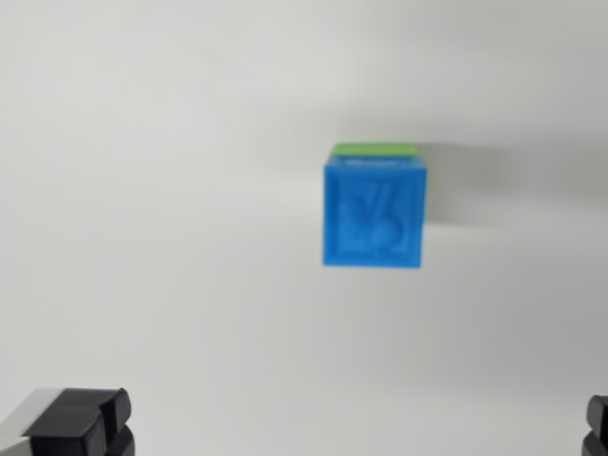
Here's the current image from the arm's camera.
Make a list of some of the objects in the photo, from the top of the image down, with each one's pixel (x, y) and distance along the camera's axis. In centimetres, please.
green block: [346, 148]; 36.6 cm
blue block: [374, 205]; 30.0 cm

